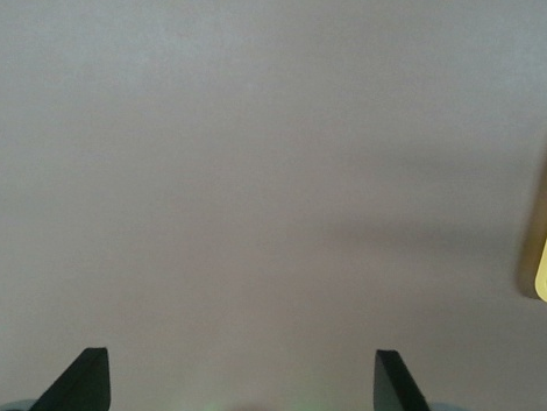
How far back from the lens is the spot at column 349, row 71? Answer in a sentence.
The distance from the camera to the spot at column 349, row 71 is 0.59 metres.
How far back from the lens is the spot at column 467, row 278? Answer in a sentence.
The distance from the camera to the spot at column 467, row 278 is 0.64 metres.
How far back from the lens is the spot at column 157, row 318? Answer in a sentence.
The distance from the camera to the spot at column 157, row 318 is 0.70 metres.
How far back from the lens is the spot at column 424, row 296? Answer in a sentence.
The distance from the camera to the spot at column 424, row 296 is 0.65 metres.
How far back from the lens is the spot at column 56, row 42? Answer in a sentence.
The distance from the camera to the spot at column 56, row 42 is 0.61 metres.
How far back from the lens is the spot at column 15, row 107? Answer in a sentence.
The distance from the camera to the spot at column 15, row 107 is 0.64 metres.
